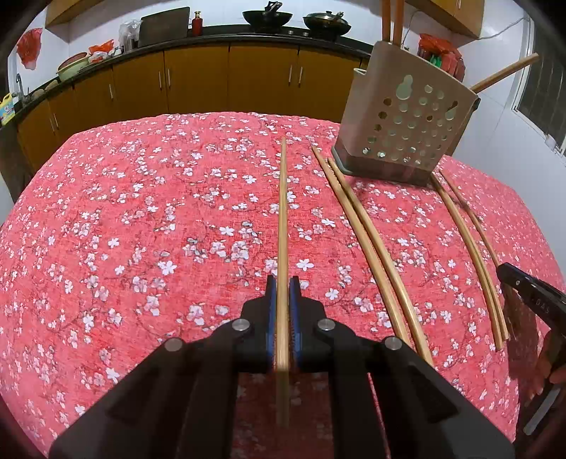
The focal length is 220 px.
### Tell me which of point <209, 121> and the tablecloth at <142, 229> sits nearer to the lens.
the tablecloth at <142, 229>

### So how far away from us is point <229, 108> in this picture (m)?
1.13 metres

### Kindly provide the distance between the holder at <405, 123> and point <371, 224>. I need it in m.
0.11 metres

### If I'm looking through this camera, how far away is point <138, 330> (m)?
0.10 metres

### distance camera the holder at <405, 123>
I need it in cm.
17 centimetres

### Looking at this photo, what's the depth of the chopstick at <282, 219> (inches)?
6 inches

